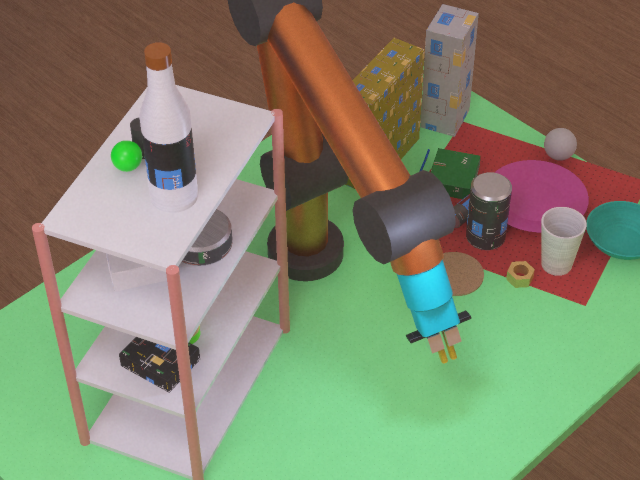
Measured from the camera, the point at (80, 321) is 219 cm away.
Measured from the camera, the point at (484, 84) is 399 cm away.
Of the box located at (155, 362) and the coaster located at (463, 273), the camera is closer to the box.
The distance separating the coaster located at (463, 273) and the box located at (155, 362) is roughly 59 cm.
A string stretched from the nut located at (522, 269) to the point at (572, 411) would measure 28 cm.
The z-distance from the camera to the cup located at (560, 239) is 217 cm.
